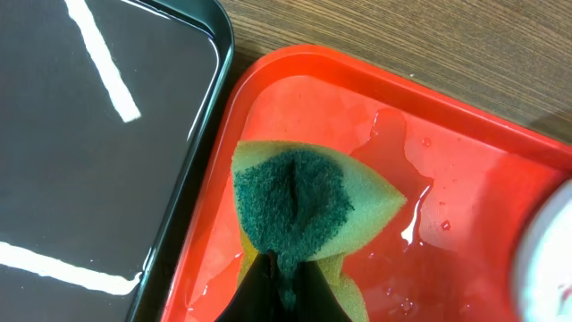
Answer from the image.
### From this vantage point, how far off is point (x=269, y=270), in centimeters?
7.8 cm

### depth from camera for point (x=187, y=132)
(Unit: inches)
6.8 in

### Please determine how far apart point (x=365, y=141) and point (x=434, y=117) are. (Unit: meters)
0.050 m

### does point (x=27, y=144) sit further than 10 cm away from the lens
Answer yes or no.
Yes

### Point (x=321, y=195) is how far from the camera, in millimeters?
88 mm

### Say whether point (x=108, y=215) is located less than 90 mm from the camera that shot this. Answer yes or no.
No

